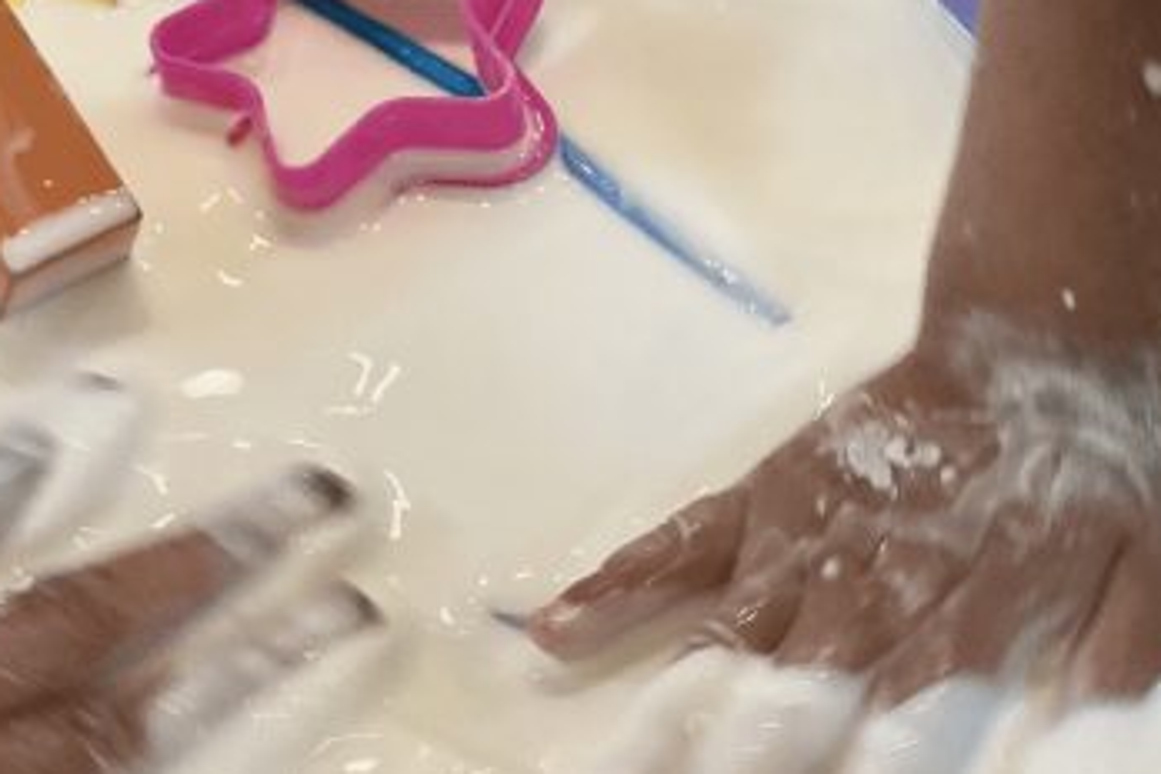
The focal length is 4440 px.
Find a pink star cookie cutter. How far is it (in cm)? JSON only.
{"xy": [412, 118], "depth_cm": 85.1}
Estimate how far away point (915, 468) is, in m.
0.79
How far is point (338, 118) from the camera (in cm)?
87.3
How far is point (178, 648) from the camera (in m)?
0.77
